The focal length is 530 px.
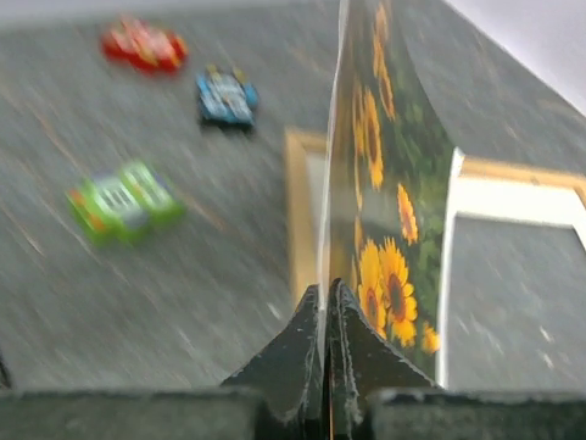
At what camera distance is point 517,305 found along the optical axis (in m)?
0.427

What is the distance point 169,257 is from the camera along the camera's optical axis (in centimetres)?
38.5

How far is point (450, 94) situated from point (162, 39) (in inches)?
12.96

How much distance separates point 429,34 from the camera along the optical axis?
2.344 feet

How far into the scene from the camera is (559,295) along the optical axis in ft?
1.467

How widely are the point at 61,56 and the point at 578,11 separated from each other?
63.1cm

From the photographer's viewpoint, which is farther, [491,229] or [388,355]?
[491,229]

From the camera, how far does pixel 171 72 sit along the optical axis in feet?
1.712

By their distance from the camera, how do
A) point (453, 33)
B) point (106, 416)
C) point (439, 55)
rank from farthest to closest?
1. point (453, 33)
2. point (439, 55)
3. point (106, 416)

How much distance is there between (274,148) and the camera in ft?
1.599

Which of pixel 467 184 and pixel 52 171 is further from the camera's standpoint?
pixel 467 184

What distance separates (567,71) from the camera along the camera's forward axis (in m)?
0.711

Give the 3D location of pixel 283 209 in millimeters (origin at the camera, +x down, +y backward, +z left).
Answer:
(-9, -440, 7)

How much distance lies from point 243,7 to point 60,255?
0.398 metres

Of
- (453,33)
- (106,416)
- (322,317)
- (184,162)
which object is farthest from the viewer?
(453,33)

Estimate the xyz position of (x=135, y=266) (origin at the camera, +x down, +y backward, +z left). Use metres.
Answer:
(0.032, -0.374, 0.108)

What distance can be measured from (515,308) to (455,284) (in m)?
0.056

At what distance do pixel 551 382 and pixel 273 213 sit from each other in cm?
25.4

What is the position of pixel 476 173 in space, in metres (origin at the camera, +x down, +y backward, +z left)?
(-0.047, -0.520, -0.186)

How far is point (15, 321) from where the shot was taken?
1.085 feet

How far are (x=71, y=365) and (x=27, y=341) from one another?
3.0 cm

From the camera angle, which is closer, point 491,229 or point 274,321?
point 274,321

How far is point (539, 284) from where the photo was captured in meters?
0.449
